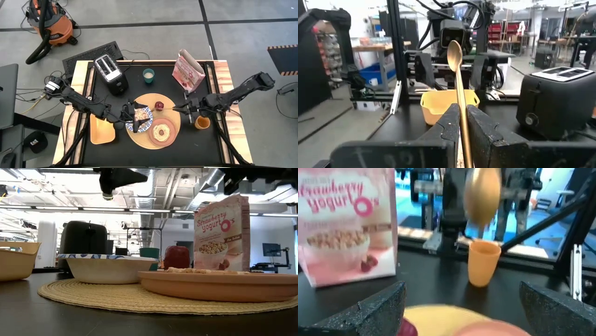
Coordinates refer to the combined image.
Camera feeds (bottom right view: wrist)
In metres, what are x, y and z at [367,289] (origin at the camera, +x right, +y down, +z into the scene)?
(-0.194, 0.092, 0.432)

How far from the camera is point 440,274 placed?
512mm

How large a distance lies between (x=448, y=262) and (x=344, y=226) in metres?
0.305

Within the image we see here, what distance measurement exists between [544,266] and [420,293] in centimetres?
39.8

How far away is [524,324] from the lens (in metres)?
0.375

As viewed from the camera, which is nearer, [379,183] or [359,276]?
[379,183]

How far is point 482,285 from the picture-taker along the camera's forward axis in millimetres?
474

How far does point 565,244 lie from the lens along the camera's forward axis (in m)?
0.527

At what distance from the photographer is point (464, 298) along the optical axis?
432mm

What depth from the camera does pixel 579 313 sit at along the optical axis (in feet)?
0.211

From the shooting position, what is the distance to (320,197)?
0.355 m

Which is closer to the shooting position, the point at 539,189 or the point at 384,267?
the point at 384,267

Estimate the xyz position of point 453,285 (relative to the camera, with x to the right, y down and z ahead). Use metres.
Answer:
(0.017, 0.087, 0.475)

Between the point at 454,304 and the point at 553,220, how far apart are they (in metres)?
0.353

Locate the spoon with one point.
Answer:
(482, 189)

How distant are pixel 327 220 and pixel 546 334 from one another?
436 mm

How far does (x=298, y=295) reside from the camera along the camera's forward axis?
39.7 centimetres

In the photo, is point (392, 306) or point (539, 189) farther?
point (539, 189)
